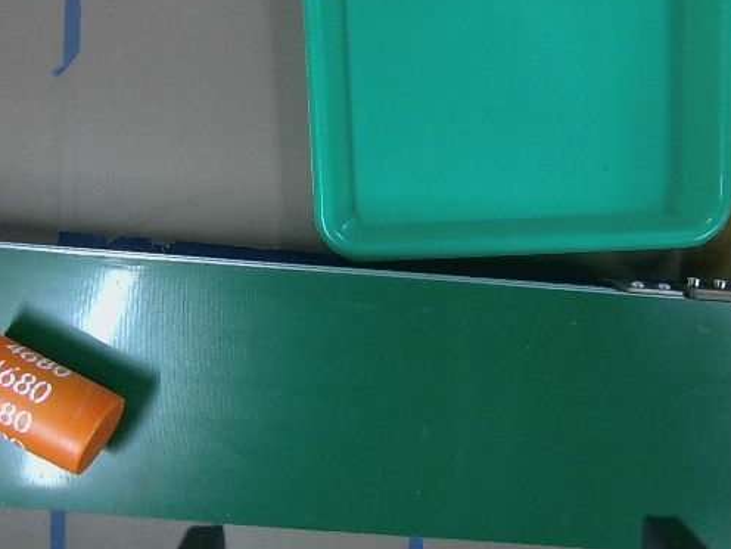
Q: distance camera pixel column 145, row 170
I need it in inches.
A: It's 17.4 in away.
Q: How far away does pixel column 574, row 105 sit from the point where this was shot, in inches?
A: About 16.7 in from the camera.
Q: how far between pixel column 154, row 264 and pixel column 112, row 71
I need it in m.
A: 0.140 m or so.
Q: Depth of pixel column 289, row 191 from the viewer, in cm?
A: It's about 43.9 cm away.
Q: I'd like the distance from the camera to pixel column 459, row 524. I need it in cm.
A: Roughly 39.2 cm from the viewpoint.
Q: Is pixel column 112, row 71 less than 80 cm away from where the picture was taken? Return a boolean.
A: True
